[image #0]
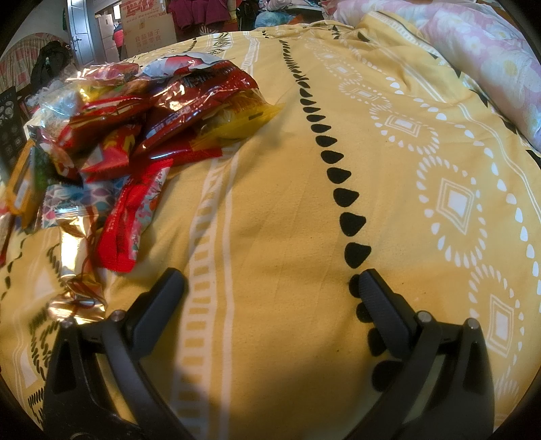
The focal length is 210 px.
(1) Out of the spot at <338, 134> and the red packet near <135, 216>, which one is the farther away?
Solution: The spot at <338, 134>
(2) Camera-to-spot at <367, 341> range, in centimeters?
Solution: 7.6 centimetres
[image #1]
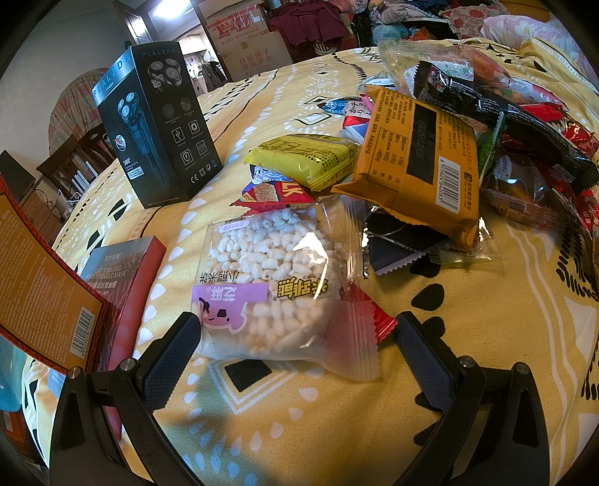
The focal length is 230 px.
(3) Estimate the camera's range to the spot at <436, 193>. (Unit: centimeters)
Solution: 9.0 centimetres
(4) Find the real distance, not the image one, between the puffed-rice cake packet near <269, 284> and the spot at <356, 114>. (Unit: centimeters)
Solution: 19.6 centimetres
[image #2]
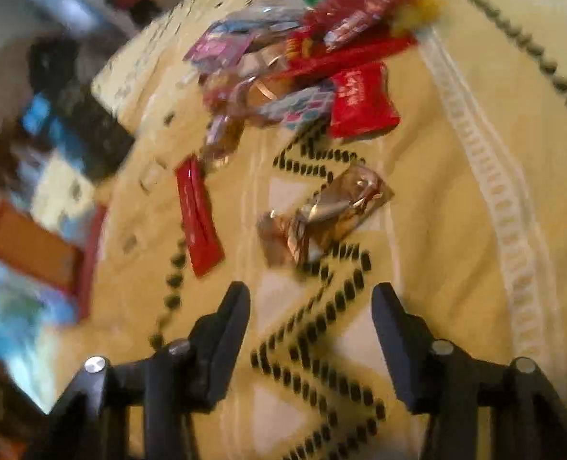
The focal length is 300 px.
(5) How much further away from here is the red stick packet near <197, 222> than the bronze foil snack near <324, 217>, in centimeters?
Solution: 7.1 centimetres
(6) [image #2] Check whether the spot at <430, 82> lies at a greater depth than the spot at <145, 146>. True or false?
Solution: False
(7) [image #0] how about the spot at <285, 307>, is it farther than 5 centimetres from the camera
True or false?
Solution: True
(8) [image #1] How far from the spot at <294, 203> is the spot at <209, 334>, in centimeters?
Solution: 7.6 centimetres
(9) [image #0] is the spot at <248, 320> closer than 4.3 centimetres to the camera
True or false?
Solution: False
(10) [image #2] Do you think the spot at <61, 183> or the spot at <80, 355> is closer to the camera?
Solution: The spot at <80, 355>
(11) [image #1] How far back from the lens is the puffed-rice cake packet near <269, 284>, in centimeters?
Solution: 9.5 centimetres
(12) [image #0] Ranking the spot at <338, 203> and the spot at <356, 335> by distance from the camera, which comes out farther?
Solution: The spot at <338, 203>
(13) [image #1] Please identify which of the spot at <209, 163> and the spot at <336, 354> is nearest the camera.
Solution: The spot at <336, 354>
